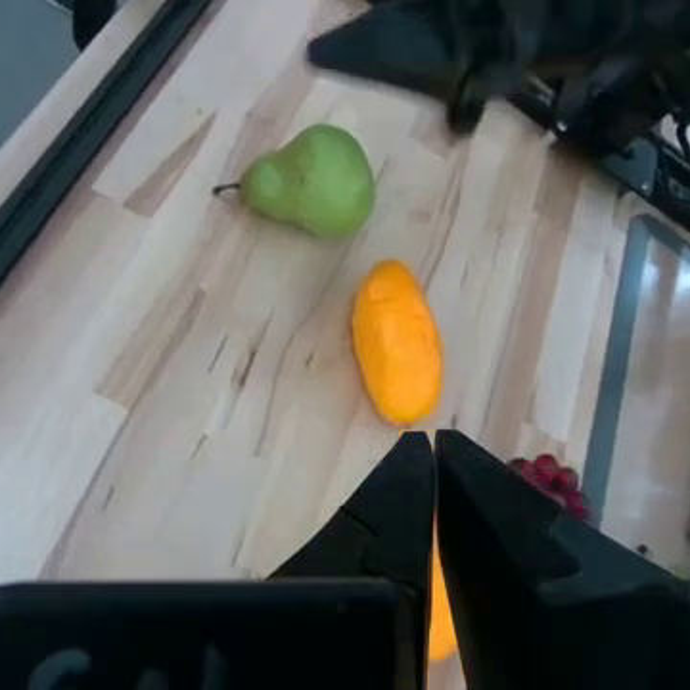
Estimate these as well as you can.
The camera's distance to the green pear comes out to 15.9 inches.
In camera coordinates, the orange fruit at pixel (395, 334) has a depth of 16.0 inches.
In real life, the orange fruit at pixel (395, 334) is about 4.2 inches long.
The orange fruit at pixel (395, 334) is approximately 2.2 inches in width.
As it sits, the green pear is 2.4 inches tall.
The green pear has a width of 3.1 inches.
